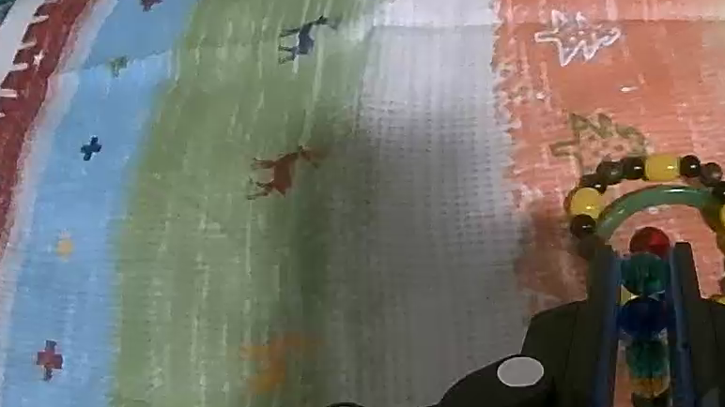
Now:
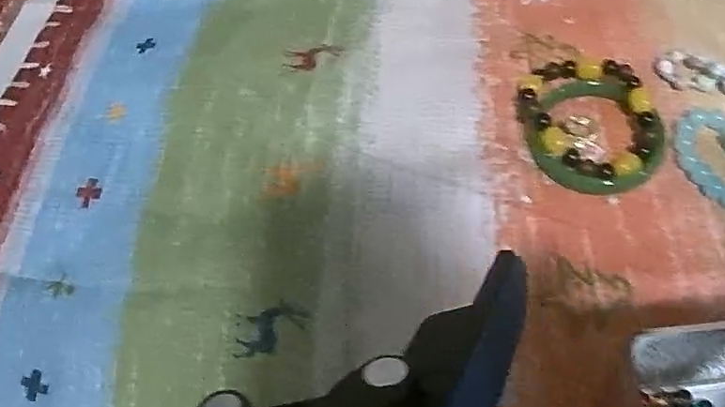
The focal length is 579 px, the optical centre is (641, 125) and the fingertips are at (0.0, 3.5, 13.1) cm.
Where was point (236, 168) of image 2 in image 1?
[207, 343]
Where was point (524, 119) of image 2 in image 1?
[580, 253]
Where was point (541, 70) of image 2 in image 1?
[596, 174]
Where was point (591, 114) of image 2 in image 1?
[668, 235]
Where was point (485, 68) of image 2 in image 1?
[520, 174]
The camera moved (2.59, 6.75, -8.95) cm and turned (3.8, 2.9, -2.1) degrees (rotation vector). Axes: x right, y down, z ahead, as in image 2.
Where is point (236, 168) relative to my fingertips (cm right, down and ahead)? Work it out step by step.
Match in image 1: (207, 343)
Lens distortion: too large to triangulate
Estimated depth ≈ 24.2 cm
Right of the camera ≈ -20.7 cm
Down from the camera ≈ 2.2 cm
Offset = (right, down, depth) - fingertips = (-20.7, 2.2, 24.2) - (0.0, 3.5, 13.1) = (-20.7, -1.3, 11.1) cm
Between the fingers? no
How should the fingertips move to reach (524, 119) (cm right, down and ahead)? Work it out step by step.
Match in image 1: (580, 253)
Lens distortion: small
Without the rotation = (580, 253) rotated by (-3.8, -2.9, 2.1) degrees = (543, 292)
Shift in y = 292 - 119 = 173 px
Pixels from centre = 292 - 125 = 167 px
Depth = (focal length * move down - pixels from centre * move ahead) / shift = (579 * 6.75 - 167 * (-8.95)) / 173 = (3908.25 - (-1494.65)) / 173 = 5402.9 / 173 = 31.2 cm
Right of the camera = (x - centre x) * depth / focal length = (524 - 641) * 31.2 / 579 = -6.3 cm
Down from the camera = (y - centre y) * depth / focal length = (119 - 125) * 31.2 / 579 = -0.3 cm
Offset = (right, down, depth) - fingertips = (-6.3, -0.3, 31.2) - (0.0, 3.5, 13.1) = (-6.3, -3.8, 18.1) cm
Between the fingers? no
